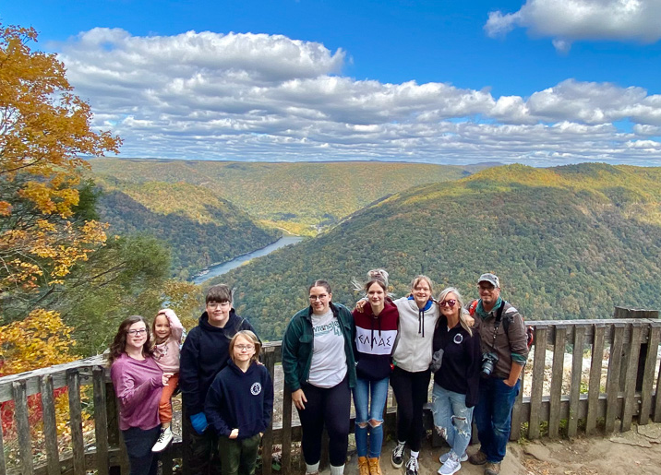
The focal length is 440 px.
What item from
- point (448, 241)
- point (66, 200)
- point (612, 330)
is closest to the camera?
point (612, 330)

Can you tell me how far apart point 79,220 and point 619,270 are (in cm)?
8629

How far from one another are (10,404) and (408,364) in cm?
494

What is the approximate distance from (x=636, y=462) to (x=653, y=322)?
131cm

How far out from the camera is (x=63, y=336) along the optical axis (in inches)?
470

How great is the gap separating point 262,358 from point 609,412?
3495mm

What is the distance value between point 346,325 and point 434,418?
126cm

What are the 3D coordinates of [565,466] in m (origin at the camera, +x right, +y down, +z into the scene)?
(2.08, 2.05, 4.04)

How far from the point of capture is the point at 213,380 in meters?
3.04

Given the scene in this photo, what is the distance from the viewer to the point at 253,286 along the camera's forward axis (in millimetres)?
70881

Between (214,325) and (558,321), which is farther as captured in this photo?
(558,321)

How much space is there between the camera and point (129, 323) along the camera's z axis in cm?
299

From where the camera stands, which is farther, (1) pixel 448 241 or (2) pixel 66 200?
(1) pixel 448 241

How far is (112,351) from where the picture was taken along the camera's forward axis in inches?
117

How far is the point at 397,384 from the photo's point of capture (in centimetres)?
375

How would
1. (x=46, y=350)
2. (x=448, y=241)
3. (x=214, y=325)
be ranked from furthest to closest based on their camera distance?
1. (x=448, y=241)
2. (x=46, y=350)
3. (x=214, y=325)

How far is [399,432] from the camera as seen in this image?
12.7 feet

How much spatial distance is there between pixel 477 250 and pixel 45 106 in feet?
241

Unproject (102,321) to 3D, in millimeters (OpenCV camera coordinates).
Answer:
(-7763, 2861, 14442)

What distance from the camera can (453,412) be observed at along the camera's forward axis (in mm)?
3847

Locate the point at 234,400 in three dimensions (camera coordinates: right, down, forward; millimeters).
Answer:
(-683, 1150, 3035)

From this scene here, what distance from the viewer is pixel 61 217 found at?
13.8 m
